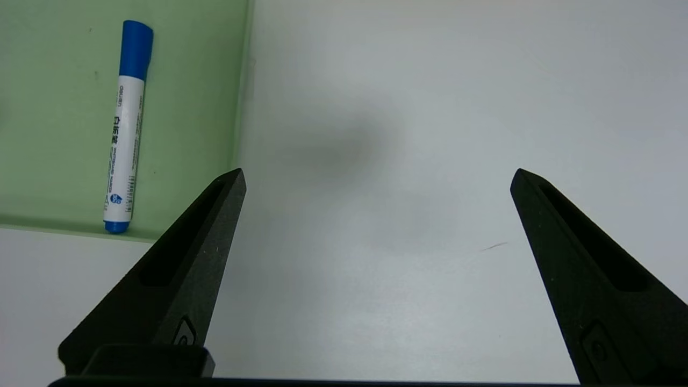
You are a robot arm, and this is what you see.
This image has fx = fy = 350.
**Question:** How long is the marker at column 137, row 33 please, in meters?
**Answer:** 0.147 m

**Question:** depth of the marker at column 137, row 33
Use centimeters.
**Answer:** 24.0 cm

